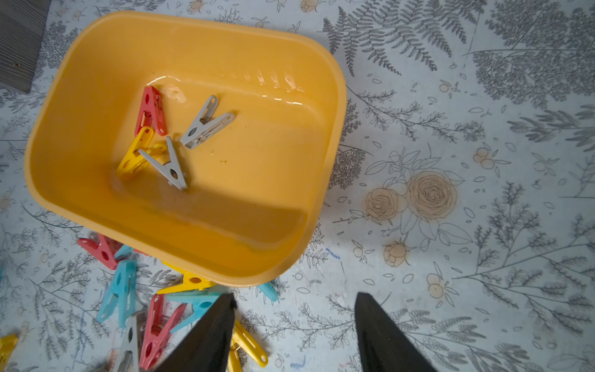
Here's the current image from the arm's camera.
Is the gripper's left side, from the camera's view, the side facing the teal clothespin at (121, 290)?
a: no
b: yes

b

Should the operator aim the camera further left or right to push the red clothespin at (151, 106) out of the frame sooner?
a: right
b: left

a

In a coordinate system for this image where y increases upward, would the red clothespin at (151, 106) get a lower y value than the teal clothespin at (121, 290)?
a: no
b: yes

a

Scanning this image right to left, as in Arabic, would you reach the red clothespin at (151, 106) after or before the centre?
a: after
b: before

a

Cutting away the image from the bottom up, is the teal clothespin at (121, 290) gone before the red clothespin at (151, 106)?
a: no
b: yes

b

